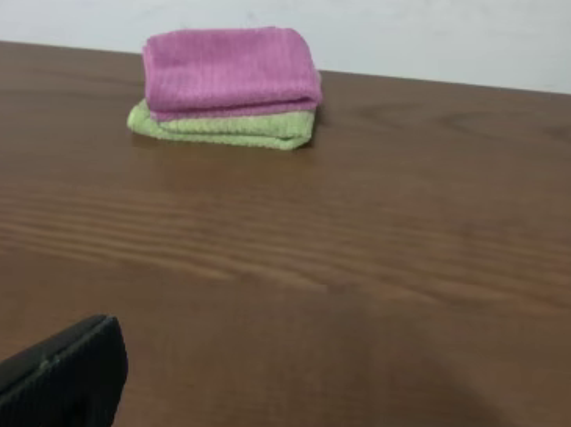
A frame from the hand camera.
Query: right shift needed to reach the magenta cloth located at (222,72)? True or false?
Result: false
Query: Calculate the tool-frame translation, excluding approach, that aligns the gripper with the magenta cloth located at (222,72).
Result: Shift 0.120 m left and 0.056 m down.
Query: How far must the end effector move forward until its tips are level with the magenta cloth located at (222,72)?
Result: I'd say 0.386 m.
